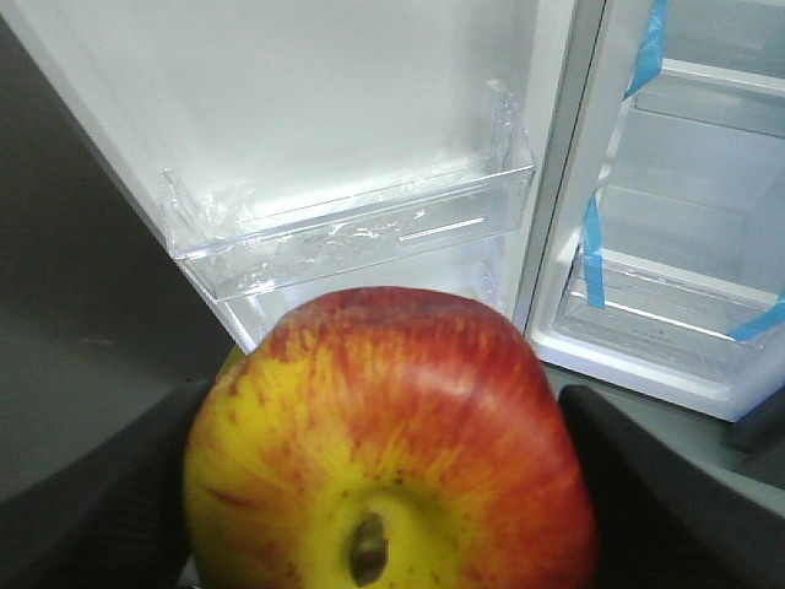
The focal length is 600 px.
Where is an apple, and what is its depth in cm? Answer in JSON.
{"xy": [385, 447], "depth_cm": 8.8}
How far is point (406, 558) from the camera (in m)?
0.087
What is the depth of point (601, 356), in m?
1.077
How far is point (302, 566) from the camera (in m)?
0.085
